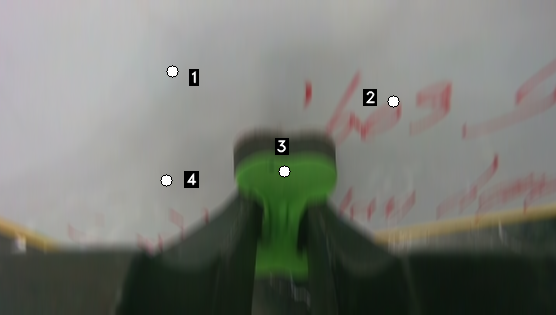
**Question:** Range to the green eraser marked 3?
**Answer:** 11.6 cm

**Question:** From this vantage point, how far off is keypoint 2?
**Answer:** 11.4 cm

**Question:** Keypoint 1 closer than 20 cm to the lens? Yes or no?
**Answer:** yes

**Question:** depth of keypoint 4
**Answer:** 14.3 cm

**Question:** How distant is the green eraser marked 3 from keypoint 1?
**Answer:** 4.8 cm

